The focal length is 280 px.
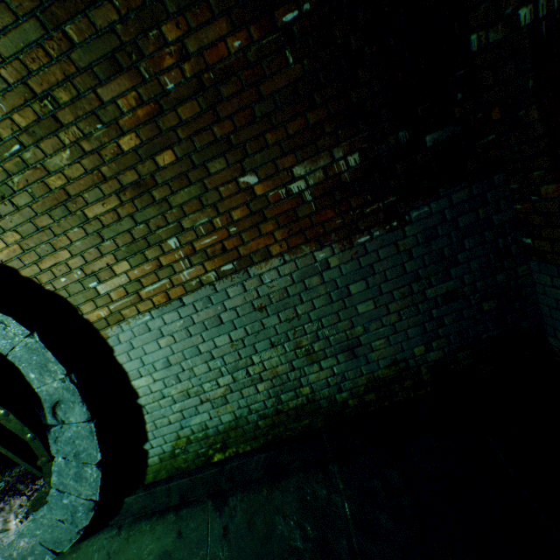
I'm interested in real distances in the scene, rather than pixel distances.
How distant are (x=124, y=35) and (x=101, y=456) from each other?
10.4 ft

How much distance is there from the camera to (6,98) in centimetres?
169

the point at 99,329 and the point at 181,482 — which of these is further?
the point at 181,482

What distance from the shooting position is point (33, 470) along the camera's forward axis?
8.71ft

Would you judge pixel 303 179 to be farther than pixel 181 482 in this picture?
No

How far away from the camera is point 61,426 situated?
2428 millimetres

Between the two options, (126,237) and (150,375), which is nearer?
(126,237)

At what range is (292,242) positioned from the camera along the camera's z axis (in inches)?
87.4

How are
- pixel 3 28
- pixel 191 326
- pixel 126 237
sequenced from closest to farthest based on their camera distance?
pixel 3 28 → pixel 126 237 → pixel 191 326

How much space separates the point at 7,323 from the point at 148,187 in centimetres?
154

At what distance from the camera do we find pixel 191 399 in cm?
264

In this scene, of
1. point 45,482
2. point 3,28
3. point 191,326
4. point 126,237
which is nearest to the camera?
point 3,28

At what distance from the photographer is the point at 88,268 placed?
232cm

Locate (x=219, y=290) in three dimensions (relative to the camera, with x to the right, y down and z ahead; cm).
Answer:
(-51, 9, 235)

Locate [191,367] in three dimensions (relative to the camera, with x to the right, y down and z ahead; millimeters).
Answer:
(-811, 803, 2557)

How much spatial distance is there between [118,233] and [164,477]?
250 centimetres

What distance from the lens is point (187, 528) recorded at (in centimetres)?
259

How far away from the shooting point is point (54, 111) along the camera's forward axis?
1.77 meters

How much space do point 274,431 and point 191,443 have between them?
33.1 inches

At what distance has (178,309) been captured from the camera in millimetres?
2412

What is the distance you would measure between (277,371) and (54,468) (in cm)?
221

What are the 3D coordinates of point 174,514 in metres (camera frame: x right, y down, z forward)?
(-1.02, 2.27, 2.71)

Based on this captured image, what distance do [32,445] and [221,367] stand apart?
1.74 meters
